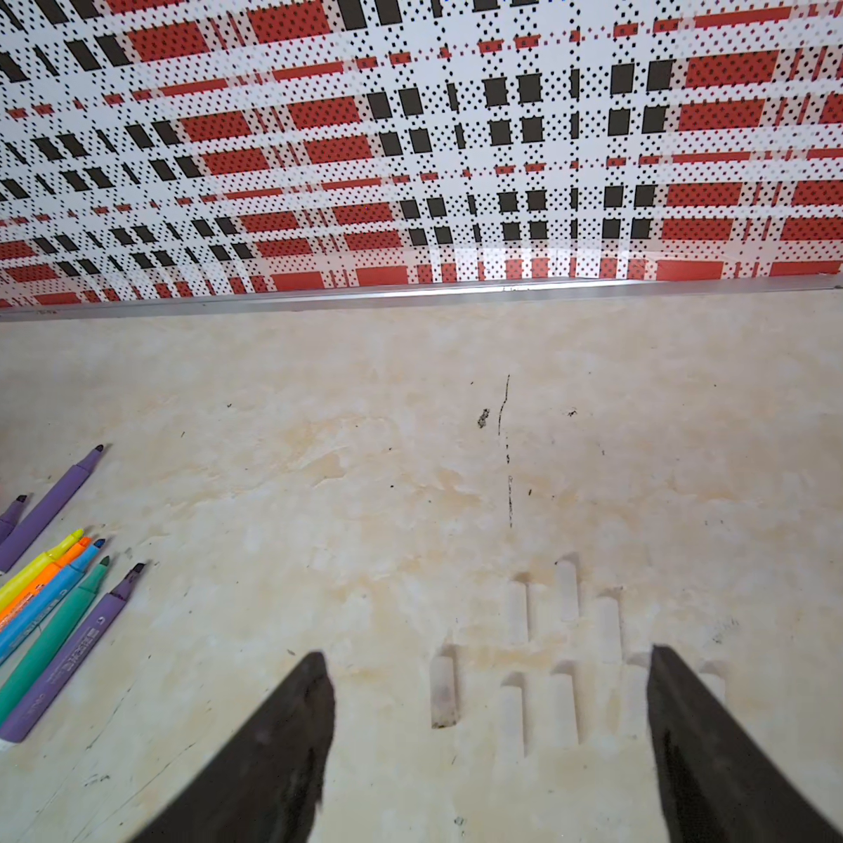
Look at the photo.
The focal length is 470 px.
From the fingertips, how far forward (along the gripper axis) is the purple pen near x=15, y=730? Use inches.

5.2

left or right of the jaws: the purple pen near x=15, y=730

left

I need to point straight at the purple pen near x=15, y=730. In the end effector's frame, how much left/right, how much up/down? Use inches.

left 12.8; down 9.2

